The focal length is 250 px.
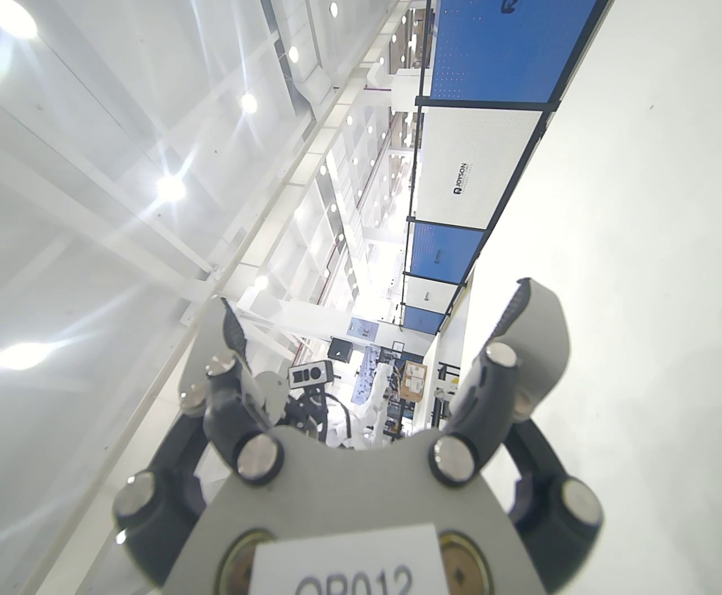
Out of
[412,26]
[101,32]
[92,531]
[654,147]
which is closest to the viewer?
[654,147]

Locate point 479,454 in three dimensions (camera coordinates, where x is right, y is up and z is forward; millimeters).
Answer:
(26, -44, 63)

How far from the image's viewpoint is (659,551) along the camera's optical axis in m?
0.12

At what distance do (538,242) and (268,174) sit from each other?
432.4 cm

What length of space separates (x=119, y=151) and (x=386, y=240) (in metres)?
4.35

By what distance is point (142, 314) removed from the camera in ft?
9.50

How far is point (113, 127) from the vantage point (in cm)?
232.8

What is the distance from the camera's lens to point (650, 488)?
0.435 feet

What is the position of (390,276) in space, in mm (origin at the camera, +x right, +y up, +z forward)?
(351, 55, 5929)

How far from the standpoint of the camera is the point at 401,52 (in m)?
5.27

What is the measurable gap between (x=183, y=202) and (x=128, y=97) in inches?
40.22

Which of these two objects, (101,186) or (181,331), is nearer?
(101,186)

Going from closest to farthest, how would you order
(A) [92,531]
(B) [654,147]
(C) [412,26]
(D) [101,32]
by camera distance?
(B) [654,147]
(D) [101,32]
(A) [92,531]
(C) [412,26]

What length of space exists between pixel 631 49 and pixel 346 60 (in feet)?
19.58

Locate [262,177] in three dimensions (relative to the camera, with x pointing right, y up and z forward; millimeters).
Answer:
(-1734, 1562, 3828)

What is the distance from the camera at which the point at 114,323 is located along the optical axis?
2673 mm

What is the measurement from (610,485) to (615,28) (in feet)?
1.35

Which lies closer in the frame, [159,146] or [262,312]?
[159,146]

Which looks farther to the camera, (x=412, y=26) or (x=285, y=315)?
(x=412, y=26)

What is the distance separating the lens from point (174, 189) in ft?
9.41

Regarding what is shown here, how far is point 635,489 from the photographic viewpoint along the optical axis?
0.14m

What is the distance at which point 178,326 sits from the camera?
327.5 centimetres

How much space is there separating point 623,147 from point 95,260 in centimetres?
368.0
